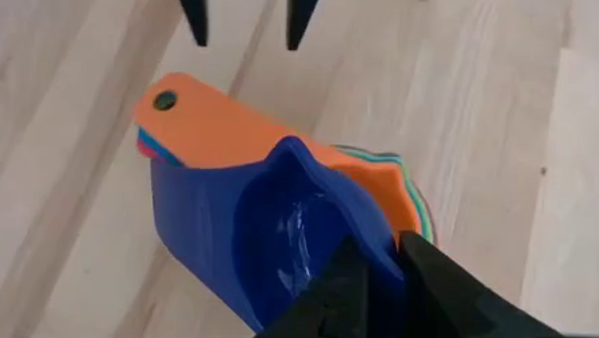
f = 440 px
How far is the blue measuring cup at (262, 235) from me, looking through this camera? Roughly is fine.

The blue measuring cup at (262, 235) sits about 0.12 metres away.

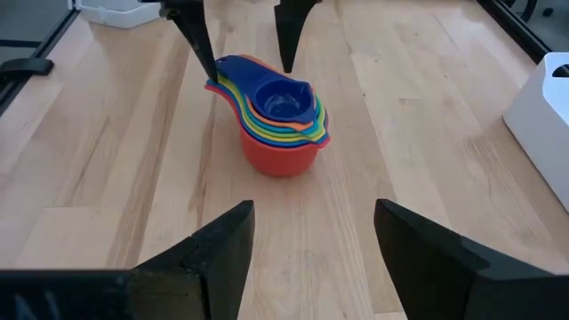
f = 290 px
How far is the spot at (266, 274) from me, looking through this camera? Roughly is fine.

The spot at (266, 274) sits about 0.23 metres away.

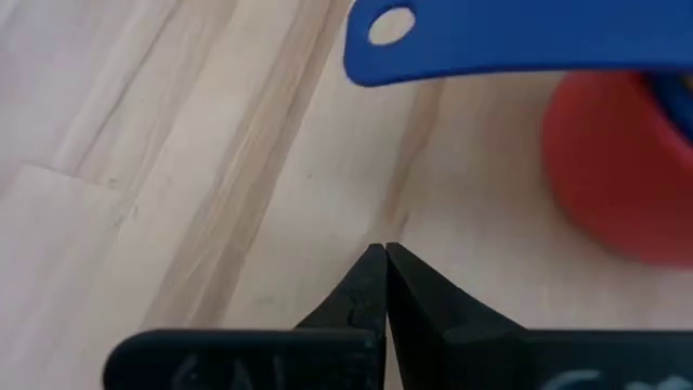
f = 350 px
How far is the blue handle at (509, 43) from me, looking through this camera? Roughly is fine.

The blue handle at (509, 43) sits about 0.07 metres away.

